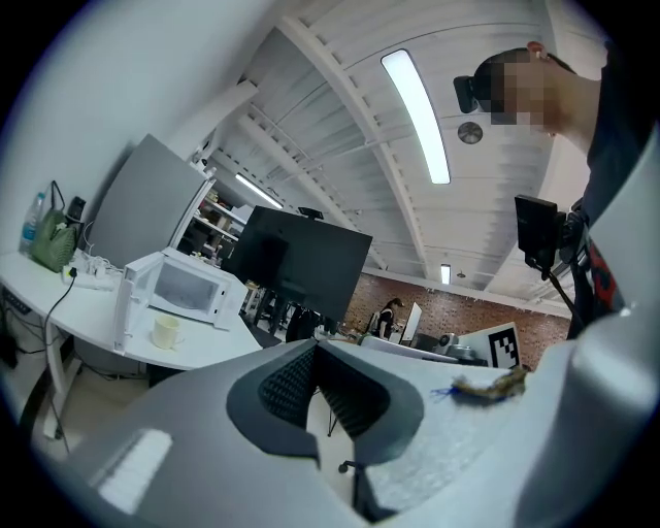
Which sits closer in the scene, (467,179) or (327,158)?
(467,179)

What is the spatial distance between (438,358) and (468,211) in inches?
101.46

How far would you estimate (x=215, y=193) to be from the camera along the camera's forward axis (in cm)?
259.6

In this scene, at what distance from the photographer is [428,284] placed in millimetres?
4113

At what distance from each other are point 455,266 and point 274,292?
4.002 meters

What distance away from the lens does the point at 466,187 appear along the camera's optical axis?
4.730 ft

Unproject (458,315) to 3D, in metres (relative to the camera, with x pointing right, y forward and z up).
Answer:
(3.366, 3.369, -1.390)

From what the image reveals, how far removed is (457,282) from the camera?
371.9 cm

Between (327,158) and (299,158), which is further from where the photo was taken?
(299,158)

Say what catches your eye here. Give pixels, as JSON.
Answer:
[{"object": "cup", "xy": [166, 331]}]

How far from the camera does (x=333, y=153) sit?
191.0 cm

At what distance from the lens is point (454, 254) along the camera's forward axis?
9.223 feet

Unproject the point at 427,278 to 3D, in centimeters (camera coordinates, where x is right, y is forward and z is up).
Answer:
(282.8, 418.6, -47.4)

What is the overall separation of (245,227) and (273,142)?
5.251 ft

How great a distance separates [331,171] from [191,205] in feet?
6.873

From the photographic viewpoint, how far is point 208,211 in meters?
2.908

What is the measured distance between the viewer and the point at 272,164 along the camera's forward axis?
2562 mm

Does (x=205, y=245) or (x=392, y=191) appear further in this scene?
(x=205, y=245)
